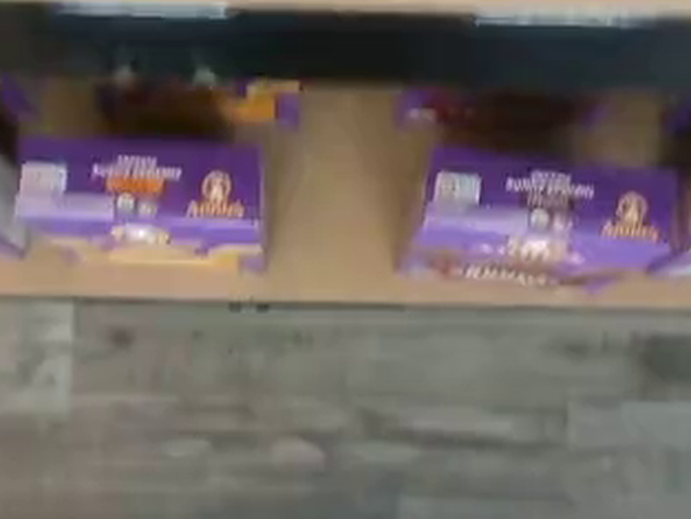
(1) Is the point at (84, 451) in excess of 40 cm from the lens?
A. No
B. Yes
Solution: B.
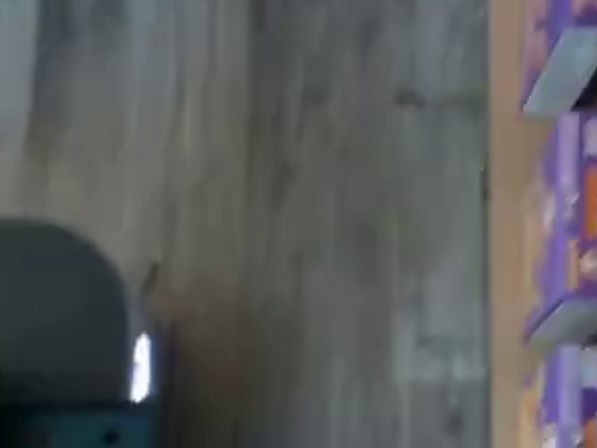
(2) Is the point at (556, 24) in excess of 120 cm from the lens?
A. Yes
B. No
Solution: B.
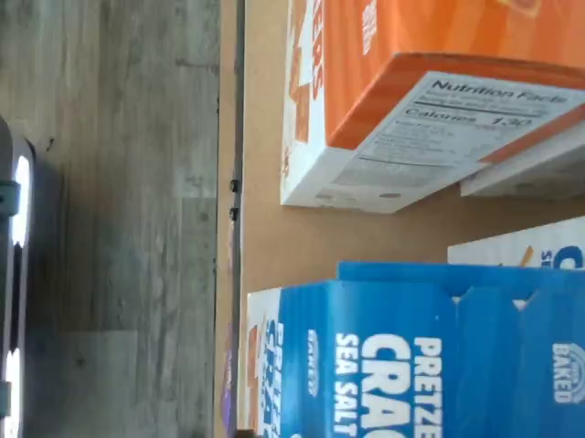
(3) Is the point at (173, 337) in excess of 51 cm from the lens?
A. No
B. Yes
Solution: B.
